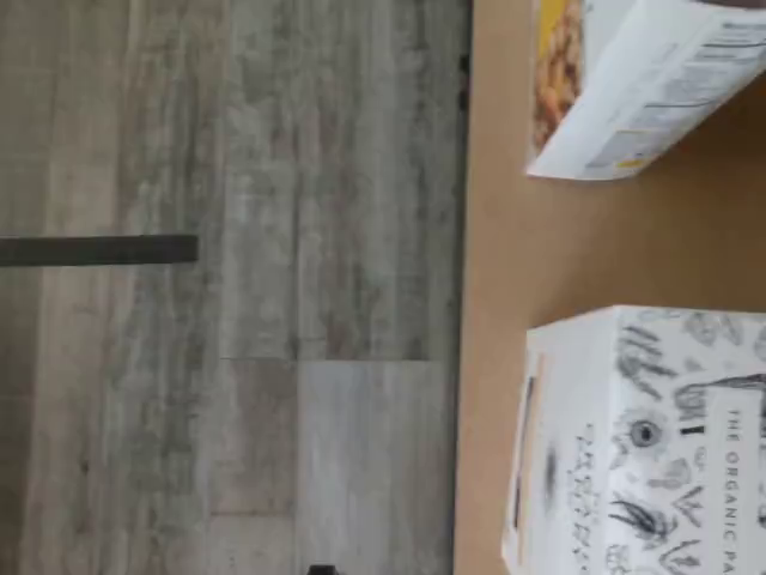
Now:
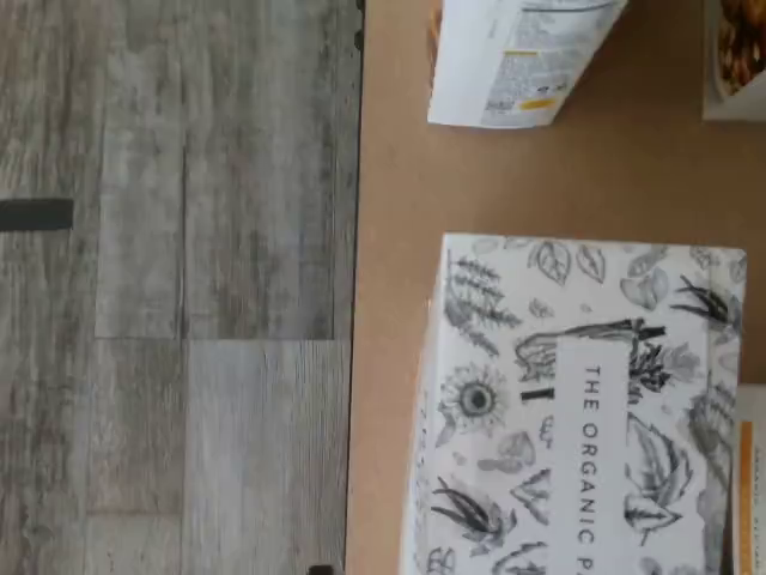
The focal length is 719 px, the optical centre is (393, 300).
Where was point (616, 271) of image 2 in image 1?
[750, 336]
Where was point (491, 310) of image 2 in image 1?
[654, 365]
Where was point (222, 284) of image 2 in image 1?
[328, 311]
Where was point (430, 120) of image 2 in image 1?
[528, 172]
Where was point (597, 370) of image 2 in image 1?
[737, 412]
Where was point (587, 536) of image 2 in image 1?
[730, 535]
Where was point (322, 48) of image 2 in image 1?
[418, 100]
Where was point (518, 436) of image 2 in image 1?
[678, 462]
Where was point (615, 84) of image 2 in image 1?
[692, 142]
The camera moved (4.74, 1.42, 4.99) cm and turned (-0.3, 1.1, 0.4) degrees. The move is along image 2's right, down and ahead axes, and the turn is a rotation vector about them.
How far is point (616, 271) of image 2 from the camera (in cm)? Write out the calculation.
Same point in image 1: (750, 336)
Lens distortion: small
Without the rotation = (750, 336) rotated by (0.3, -1.1, -0.4) degrees = (733, 329)
Parallax in x = 733 − 616 = 117 px
Pixels from centre = 733 − 393 = 340 px
Depth = (focal length × move right − pixels from centre × move ahead) ÷ parallax = (719 × 4.74 − 340 × 4.99) ÷ 117 = (3408.06 − 1696.6) ÷ 117 = 1711.46 ÷ 117 = 14.6 cm
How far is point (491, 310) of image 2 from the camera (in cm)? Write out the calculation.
Same point in image 1: (654, 365)
Lens distortion: small
Without the rotation = (654, 365) rotated by (0.3, -1.1, -0.4) degrees = (639, 359)
Parallax in x = 639 − 491 = 148 px
Pixels from centre = 639 − 393 = 246 px
Depth = (focal length × move right − pixels from centre × move ahead) ÷ parallax = (719 × 4.74 − 246 × 4.99) ÷ 148 = (3408.06 − 1227.54) ÷ 148 = 2180.52 ÷ 148 = 14.7 cm
